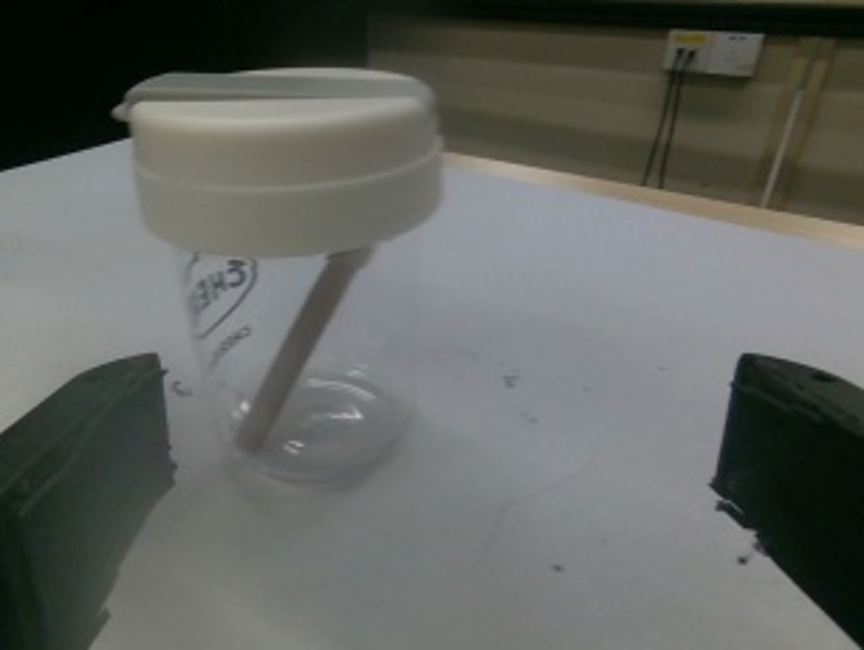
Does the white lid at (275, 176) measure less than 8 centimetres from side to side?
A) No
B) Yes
B
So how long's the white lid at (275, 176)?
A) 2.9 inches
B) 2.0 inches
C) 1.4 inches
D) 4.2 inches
A
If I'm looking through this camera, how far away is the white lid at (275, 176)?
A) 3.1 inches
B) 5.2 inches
B
